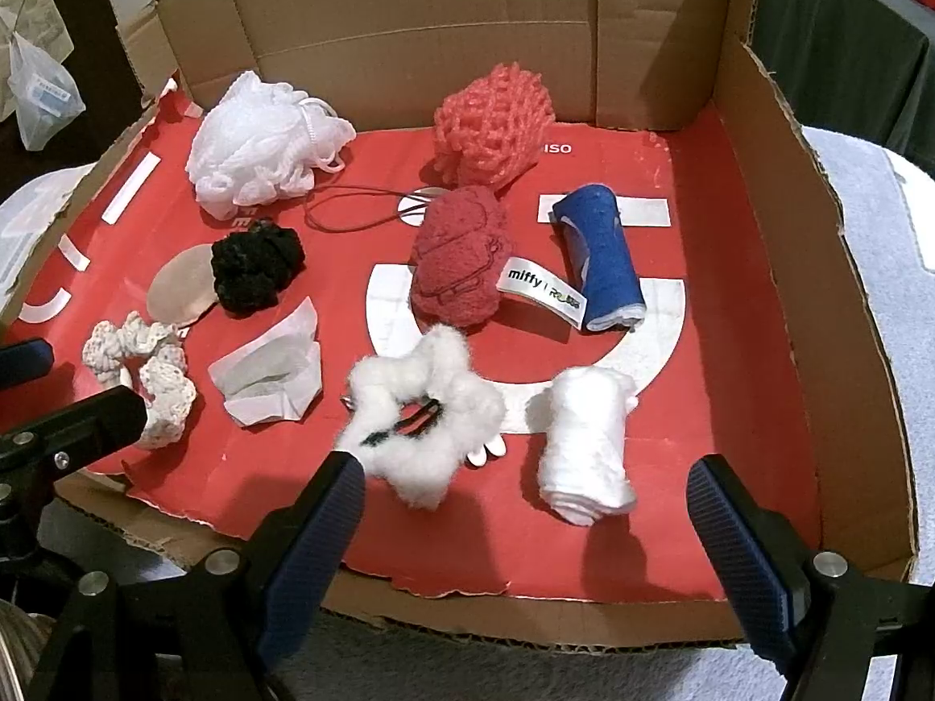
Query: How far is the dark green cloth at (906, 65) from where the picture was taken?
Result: Approximately 18 in.
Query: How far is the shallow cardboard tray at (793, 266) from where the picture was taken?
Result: Approximately 6 in.
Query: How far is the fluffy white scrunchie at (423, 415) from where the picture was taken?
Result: Approximately 7 in.
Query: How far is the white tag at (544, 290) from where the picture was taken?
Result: Approximately 7 in.
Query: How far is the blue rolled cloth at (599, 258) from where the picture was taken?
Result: Approximately 8 in.
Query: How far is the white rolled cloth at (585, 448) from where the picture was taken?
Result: Approximately 6 in.
